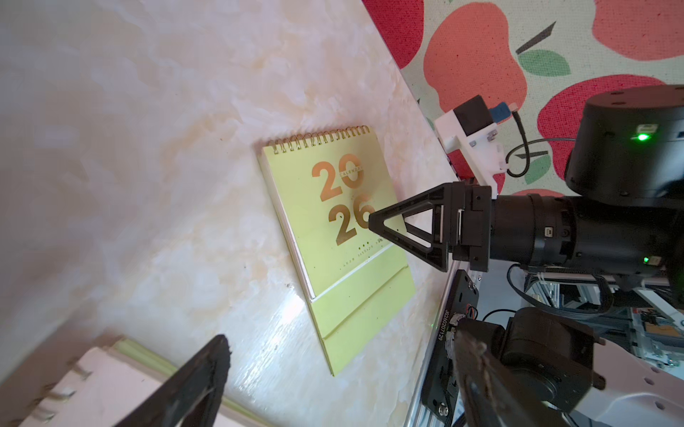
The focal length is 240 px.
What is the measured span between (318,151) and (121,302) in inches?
7.32

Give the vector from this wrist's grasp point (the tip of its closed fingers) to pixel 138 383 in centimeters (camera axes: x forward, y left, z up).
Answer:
(3.3, 10.7, -3.7)

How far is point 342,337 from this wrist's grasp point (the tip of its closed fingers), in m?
0.17

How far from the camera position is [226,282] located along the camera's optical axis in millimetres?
187

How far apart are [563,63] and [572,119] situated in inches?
3.32

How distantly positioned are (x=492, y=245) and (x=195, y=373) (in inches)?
8.16

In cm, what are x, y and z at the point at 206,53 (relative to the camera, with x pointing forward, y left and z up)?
(20.1, 11.0, 12.2)

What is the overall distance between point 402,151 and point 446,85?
0.18 metres

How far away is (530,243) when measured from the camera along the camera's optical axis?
0.592 feet

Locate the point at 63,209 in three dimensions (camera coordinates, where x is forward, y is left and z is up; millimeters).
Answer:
(140, 160, 0)

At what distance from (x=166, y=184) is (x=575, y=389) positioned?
0.40 m

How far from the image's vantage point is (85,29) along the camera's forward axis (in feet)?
0.51

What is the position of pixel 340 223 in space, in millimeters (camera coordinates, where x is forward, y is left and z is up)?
(248, -3, -14)

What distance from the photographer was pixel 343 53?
0.994ft

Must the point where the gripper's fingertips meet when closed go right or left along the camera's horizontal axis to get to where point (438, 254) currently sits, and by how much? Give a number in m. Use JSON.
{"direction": "right", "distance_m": 0.077}

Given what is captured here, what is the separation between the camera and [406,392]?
29.3 centimetres

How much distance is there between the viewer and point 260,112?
223 millimetres

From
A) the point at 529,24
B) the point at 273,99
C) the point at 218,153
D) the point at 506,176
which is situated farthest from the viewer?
the point at 506,176

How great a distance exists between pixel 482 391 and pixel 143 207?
20.6 cm

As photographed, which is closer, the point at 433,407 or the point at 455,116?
the point at 455,116

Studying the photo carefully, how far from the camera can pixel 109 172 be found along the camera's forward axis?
15.4 cm

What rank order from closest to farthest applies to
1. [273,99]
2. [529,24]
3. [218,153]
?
[218,153]
[273,99]
[529,24]

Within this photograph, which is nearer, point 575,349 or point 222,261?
point 222,261

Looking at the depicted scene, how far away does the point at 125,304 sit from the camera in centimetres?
15.1

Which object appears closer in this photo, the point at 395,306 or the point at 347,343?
the point at 347,343

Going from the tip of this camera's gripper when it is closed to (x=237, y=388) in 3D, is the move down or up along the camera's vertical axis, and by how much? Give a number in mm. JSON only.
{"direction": "down", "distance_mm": 78}

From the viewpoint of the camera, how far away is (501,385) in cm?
7.0
